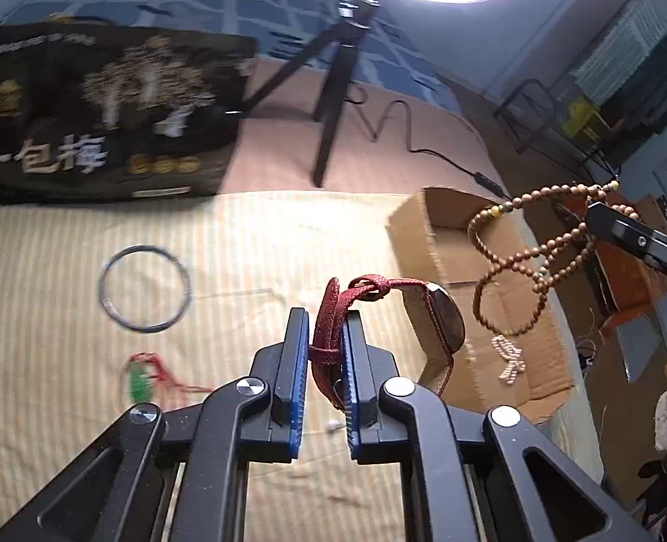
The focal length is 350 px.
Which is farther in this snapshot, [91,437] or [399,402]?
[91,437]

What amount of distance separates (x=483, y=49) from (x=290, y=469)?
216.9 cm

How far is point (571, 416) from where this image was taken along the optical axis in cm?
39.3

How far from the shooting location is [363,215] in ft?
1.226

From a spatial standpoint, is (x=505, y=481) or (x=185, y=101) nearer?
(x=505, y=481)

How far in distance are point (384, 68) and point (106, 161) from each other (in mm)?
621

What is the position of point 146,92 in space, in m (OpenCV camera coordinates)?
(-0.130, -0.120, 0.191)

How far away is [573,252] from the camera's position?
1.463 metres

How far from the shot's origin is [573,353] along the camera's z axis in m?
0.468

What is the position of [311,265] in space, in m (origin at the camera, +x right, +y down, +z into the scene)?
(-0.020, -0.005, 0.314)

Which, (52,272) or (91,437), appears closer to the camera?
(91,437)

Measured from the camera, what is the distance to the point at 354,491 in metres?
0.235

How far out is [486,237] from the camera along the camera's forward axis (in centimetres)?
43.7

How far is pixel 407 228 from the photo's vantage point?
0.341m

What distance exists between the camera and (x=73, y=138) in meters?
0.186

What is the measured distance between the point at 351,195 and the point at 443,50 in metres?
1.768

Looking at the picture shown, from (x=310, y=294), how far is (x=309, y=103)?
0.288 meters
